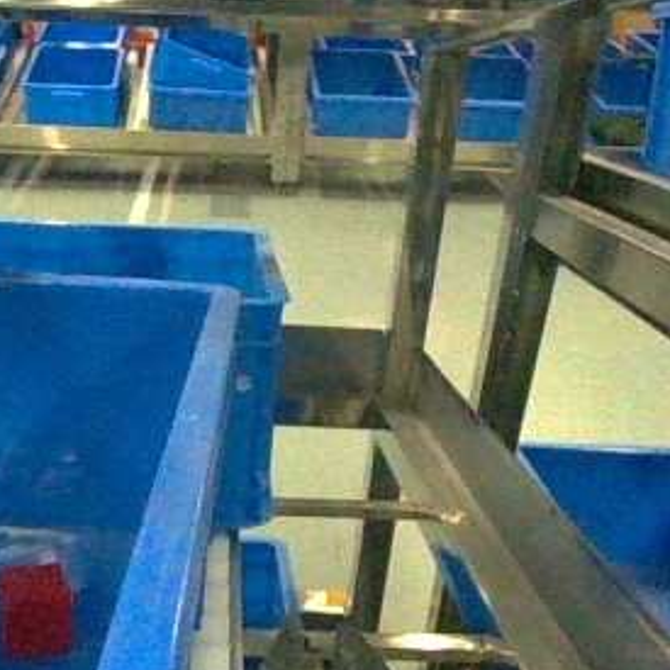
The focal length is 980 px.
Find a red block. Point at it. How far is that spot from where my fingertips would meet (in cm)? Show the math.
Where the fingertips would meet: at (316, 649), depth ~ 10.1 cm
Red block: at (30, 593), depth ~ 50.7 cm
Ahead = object depth - fingertip depth = 50.7 - 10.1 = 40.6 cm
Right of the fingertips ~ -11.2 cm
Down from the fingertips ~ 6.3 cm
Straight-line distance = sqrt(ahead**2 + right**2 + down**2) = sqrt(40.6**2 + (-11.2)**2 + 6.3**2) = 42.6 cm
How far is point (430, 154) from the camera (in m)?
0.950
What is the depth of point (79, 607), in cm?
56.5
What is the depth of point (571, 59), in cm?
85.8
